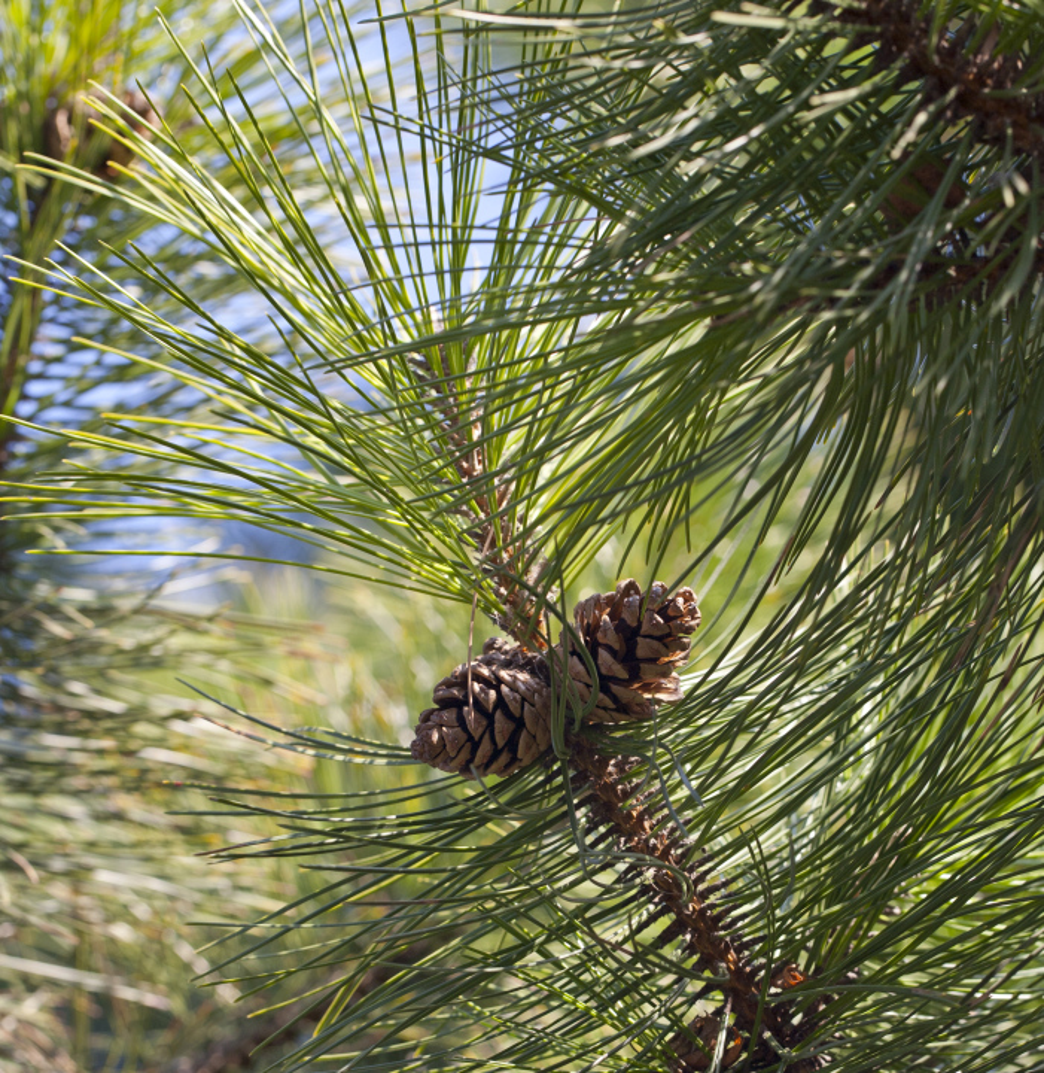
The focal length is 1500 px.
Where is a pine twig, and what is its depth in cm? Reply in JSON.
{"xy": [694, 923], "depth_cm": 62.1}
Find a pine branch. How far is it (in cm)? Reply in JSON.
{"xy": [486, 499], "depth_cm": 68.3}
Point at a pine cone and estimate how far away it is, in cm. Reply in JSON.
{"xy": [489, 714], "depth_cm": 61.6}
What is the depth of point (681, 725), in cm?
61.5
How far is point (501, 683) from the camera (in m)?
0.621
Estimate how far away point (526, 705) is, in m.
0.617
